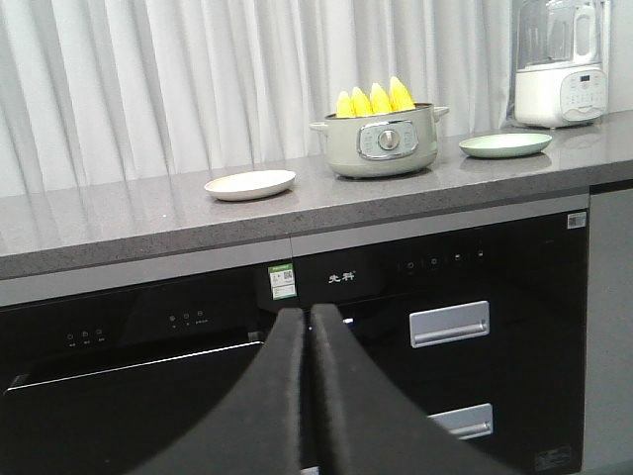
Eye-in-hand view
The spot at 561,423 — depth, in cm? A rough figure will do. Approximately 110 cm
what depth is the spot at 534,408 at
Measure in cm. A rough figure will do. Approximately 107 cm
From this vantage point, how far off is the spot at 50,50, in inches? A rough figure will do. Approximately 53 in
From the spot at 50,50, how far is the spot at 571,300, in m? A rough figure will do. Approximately 1.43 m
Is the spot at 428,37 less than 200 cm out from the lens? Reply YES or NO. YES
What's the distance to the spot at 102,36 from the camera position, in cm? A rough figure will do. Approximately 136 cm
